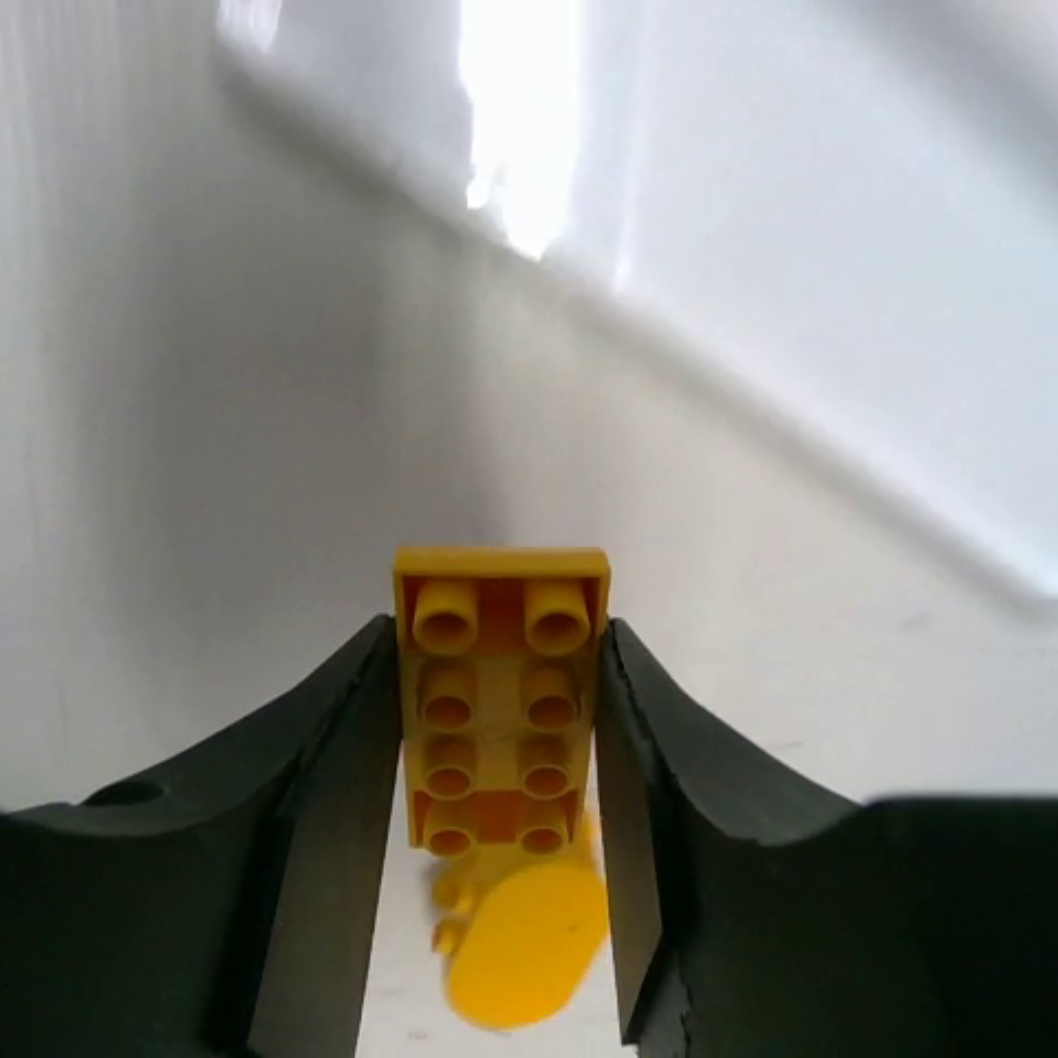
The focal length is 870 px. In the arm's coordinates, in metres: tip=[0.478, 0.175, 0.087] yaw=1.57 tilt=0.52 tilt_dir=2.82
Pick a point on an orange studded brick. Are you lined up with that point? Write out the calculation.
Orange studded brick: pixel (501, 706)
Where the gripper would land: (501, 638)
Error right in the picture ≈ -0.002 m
Error up in the picture ≈ -0.006 m
Picture right, in the arm's axes = (cos(yaw), sin(yaw)) = (cos(1.57), sin(1.57)) = (0.001, 1.000)
Picture up, in the arm's axes = (-sin(yaw), cos(yaw)) = (-1.000, 0.001)
Move = error right * picture right + error up * picture up = -0.002 * (0.001, 1.000) + (-0.006) * (-1.000, 0.001) = (0.006, -0.002) m
Goal = tip + move = (0.478, 0.175) + (0.006, -0.002) = (0.484, 0.173) m
Length of the move = sqrt(0.006^2 + (-0.002)^2) = 0.006 m
Lined up (within 0.02 m)? 0.006 < 0.02, so yes
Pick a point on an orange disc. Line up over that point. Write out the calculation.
Orange disc: pixel (527, 948)
Where the gripper would land: (501, 638)
Error right in the picture ≈ 0.011 m
Error up in the picture ≈ -0.121 m
Picture right, in the arm's axes = (cos(yaw), sin(yaw)) = (cos(1.57), sin(1.57)) = (0.001, 1.000)
Picture up, in the arm's axes = (-sin(yaw), cos(yaw)) = (-1.000, 0.001)
Move = error right * picture right + error up * picture up = 0.011 * (0.001, 1.000) + (-0.121) * (-1.000, 0.001) = (0.121, 0.011) m
Goal = tip + move = (0.478, 0.175) + (0.121, 0.011) = (0.599, 0.186) m
Length of the move = sqrt(0.121^2 + 0.011^2) = 0.121 m
Lined up before the move (within 0.02 m)? 0.121 >= 0.02, so no
